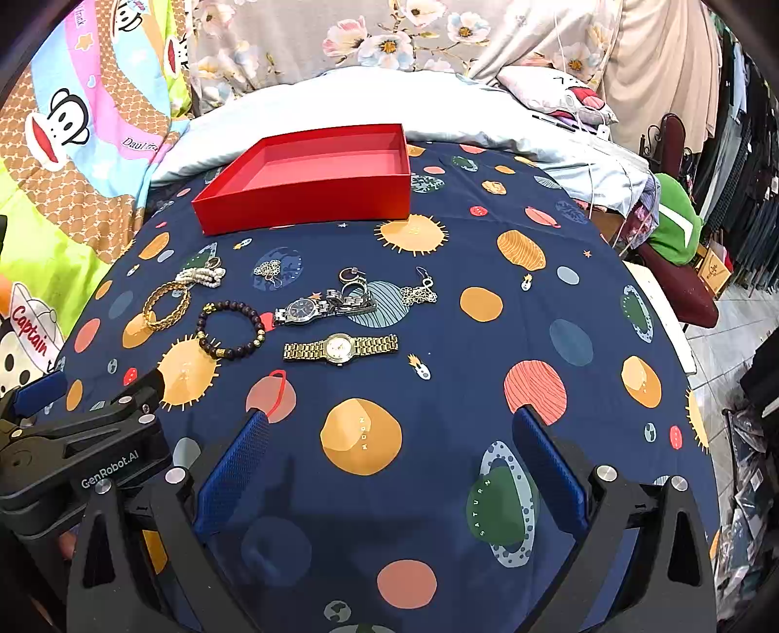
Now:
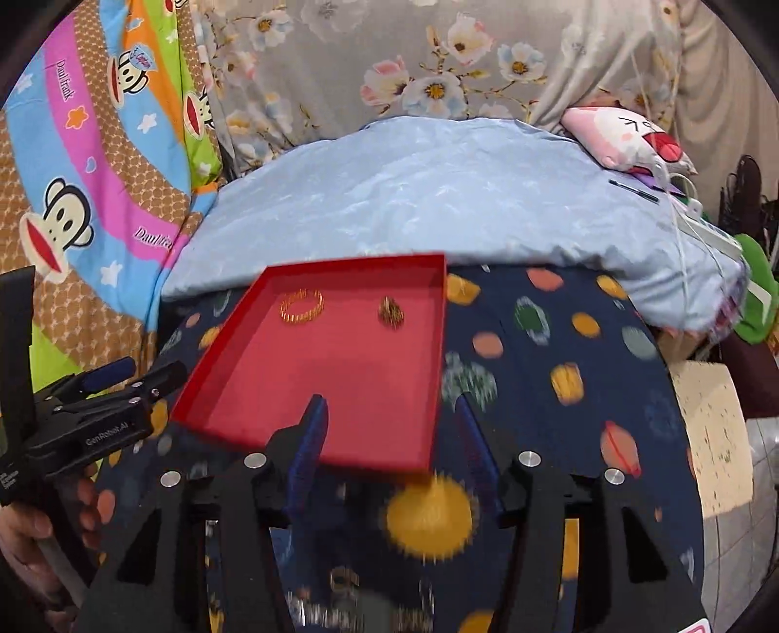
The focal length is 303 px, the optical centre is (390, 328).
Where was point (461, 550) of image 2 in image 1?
[440, 248]
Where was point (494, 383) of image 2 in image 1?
[442, 181]
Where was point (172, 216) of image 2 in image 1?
[156, 130]
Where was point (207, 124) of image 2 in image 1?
[183, 65]
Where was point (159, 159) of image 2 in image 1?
[146, 87]
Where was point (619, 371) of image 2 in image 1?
[532, 189]
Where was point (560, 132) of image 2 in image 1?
[495, 85]
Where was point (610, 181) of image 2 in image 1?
[533, 116]
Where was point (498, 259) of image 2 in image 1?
[438, 137]
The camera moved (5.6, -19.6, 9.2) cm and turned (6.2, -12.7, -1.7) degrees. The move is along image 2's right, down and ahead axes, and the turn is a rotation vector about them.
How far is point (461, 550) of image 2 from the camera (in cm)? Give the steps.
Match in image 1: (440, 248)
Lens distortion: too large to triangulate
Depth ~ 16.3 cm
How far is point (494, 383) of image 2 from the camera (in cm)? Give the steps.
Match in image 1: (442, 181)
Lens distortion: too large to triangulate
Depth ~ 25.6 cm
